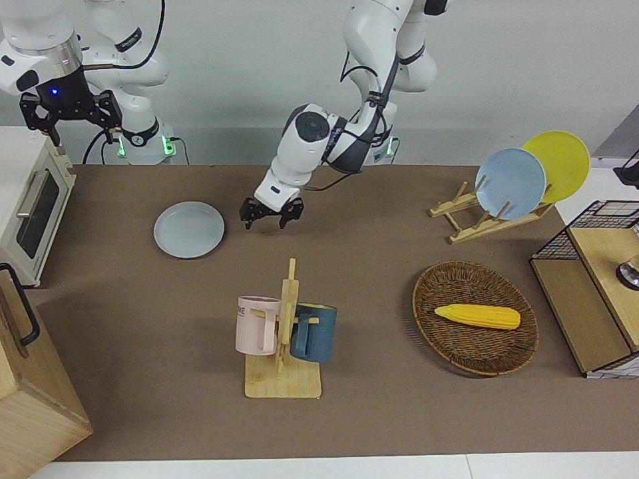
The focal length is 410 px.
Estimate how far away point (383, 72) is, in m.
0.811
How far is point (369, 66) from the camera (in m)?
0.820
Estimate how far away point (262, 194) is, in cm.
84.5
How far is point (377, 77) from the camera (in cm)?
81.7
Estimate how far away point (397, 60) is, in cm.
81.3
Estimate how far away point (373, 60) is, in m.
0.807
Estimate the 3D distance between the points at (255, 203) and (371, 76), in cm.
36.4
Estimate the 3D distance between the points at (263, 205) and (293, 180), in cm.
13.2
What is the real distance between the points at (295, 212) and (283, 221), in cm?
4.9
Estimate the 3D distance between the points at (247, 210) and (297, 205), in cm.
12.4
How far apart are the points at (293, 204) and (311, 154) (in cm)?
22.1
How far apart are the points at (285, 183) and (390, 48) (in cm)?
33.3
